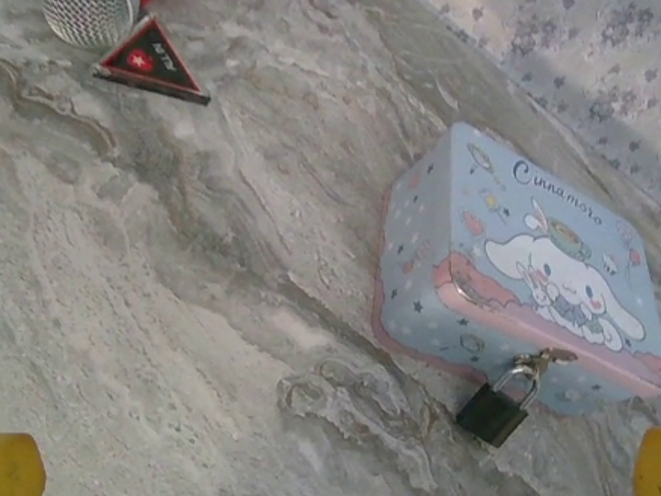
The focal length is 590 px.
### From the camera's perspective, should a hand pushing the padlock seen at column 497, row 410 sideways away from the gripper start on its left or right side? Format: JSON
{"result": "left"}

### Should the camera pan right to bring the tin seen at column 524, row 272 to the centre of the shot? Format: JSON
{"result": "yes"}

